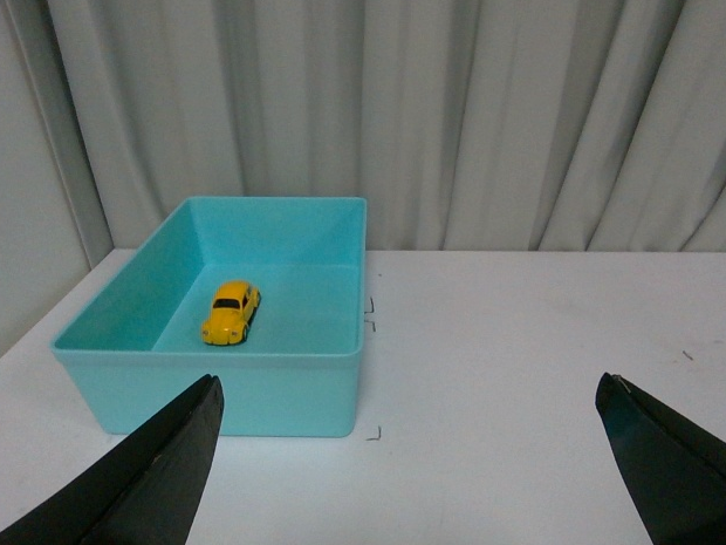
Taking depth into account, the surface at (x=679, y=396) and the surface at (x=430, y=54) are 0.445 meters apart.
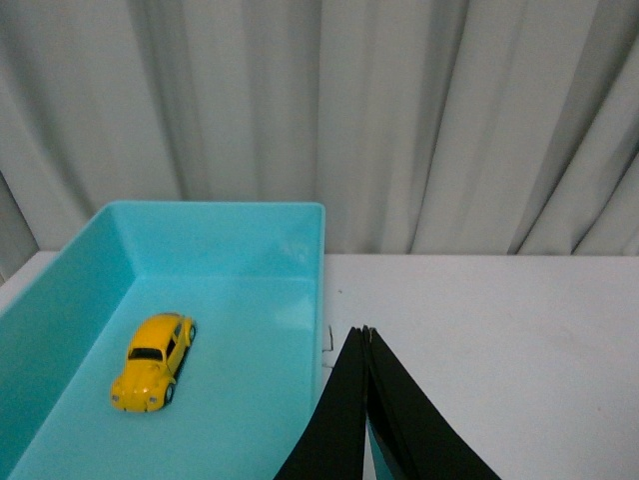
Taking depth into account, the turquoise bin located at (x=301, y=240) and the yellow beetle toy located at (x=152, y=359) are 0.195 meters apart.
